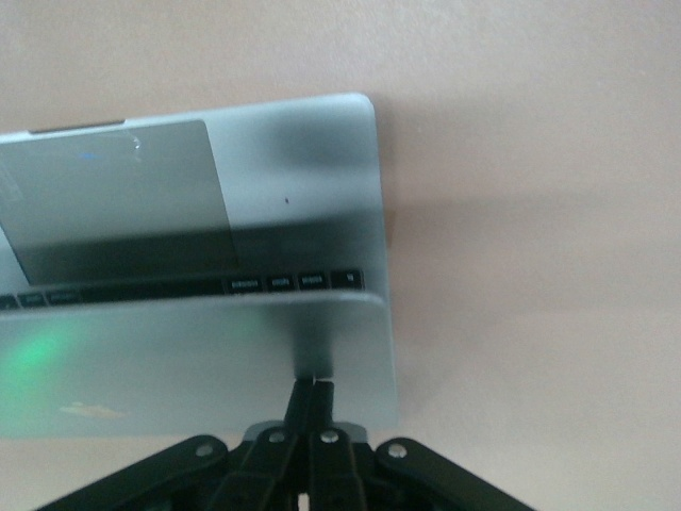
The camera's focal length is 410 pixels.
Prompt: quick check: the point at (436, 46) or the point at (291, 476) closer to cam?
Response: The point at (291, 476), it seems.

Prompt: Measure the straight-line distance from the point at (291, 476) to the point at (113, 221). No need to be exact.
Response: It's about 18 cm.

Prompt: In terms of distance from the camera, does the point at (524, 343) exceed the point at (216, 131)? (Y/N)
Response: Y

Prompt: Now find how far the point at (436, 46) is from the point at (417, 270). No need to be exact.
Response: ~12 cm

